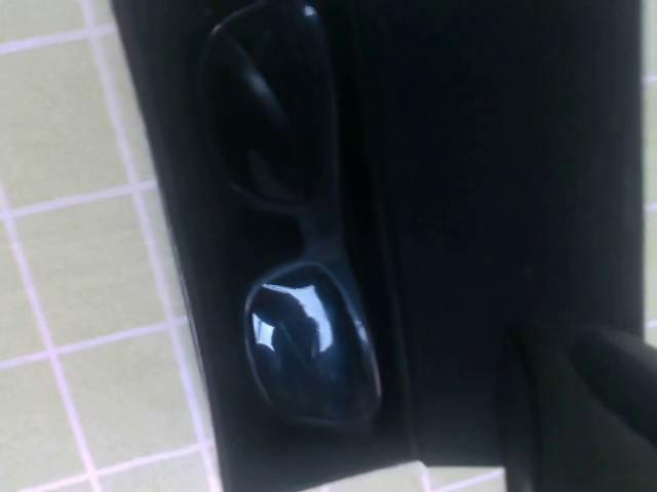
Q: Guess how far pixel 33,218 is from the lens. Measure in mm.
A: about 199 mm
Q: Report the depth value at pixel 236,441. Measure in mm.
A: about 221 mm
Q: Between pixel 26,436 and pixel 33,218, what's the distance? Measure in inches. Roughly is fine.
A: about 3 in
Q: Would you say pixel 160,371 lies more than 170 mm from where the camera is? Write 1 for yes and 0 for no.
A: 1
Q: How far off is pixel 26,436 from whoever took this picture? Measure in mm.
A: about 215 mm
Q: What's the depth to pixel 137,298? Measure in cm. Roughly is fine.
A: about 21 cm
